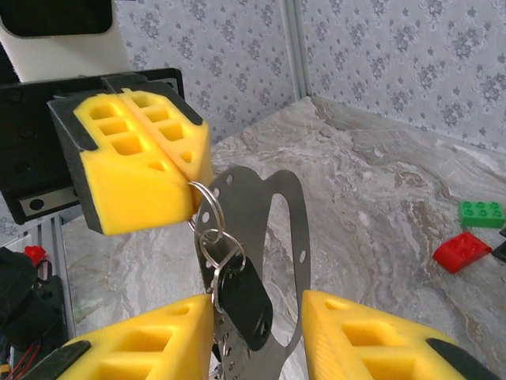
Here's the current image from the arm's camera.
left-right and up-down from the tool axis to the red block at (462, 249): Right: 262 millimeters and down: 159 millimeters
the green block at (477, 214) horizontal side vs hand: Right
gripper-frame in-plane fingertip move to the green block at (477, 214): Right: 306 millimeters and down: 137 millimeters
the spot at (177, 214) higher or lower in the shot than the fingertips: Higher
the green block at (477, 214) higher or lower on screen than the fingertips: Higher
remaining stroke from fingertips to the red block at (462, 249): 244 millimeters
